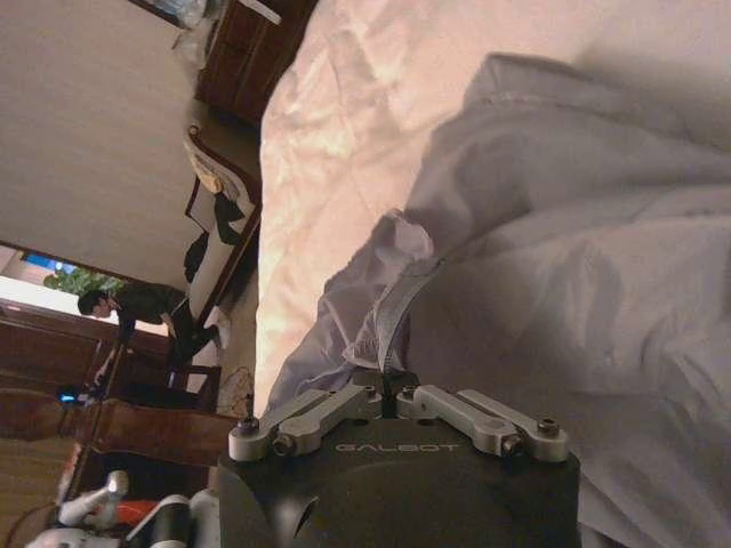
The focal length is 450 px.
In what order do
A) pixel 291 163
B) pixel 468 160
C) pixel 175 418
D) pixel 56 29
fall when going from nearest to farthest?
pixel 468 160, pixel 175 418, pixel 291 163, pixel 56 29

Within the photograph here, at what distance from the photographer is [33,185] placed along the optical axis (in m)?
3.644

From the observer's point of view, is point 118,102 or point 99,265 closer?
point 118,102

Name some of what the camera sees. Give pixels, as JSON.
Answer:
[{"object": "grey shirt", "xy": [548, 252]}]

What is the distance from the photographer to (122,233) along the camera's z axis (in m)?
4.063

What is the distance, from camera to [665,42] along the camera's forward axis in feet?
0.953

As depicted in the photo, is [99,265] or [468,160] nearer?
[468,160]

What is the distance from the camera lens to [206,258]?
3589 millimetres

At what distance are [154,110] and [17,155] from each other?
45.78 inches

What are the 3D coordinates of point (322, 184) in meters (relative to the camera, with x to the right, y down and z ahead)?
(-0.065, -0.161, 0.774)

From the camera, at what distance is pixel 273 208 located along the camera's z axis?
1.053 meters

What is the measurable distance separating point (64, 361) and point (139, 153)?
2337mm

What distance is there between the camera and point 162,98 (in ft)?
10.960

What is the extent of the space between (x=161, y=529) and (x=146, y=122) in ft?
9.347

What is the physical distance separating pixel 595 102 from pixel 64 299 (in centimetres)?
555.5

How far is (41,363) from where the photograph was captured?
432.0 cm

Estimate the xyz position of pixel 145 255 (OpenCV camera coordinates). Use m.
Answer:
(-2.056, -0.213, 4.263)

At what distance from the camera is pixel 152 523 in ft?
6.778
